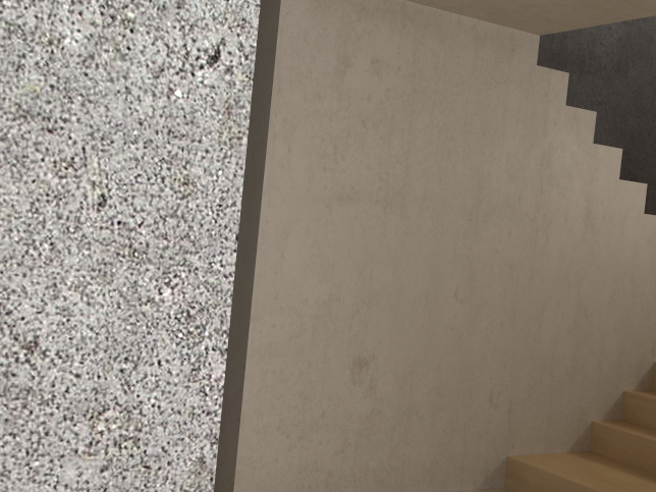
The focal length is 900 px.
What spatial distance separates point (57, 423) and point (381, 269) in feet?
13.3

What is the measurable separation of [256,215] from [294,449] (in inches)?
44.9

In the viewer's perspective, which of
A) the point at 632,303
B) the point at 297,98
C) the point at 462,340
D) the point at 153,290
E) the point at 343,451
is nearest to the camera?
the point at 153,290

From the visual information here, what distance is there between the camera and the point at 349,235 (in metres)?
4.39

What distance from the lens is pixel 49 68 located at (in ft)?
1.48

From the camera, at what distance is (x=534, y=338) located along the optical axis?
16.7 feet

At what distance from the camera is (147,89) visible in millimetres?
478

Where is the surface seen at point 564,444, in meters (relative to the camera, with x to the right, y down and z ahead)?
(1.38, 1.16, 5.30)

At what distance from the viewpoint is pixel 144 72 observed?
477 mm

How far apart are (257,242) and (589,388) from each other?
2.40 meters

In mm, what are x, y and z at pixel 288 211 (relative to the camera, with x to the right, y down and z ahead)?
(-183, -161, 4204)

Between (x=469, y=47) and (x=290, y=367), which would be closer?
(x=290, y=367)

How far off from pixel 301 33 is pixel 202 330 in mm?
3805

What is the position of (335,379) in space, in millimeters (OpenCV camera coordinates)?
(37, 653, 4409)

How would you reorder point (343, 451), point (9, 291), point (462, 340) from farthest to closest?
point (462, 340) → point (343, 451) → point (9, 291)

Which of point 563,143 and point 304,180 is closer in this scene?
point 304,180

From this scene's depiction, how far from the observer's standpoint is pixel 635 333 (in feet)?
18.2

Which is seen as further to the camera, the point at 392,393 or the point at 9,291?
the point at 392,393

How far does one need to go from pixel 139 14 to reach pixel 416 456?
4.45 m

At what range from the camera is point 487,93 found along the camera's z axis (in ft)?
15.7

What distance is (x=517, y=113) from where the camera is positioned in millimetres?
4910

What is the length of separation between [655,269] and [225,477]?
2996mm

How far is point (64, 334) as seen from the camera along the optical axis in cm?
46
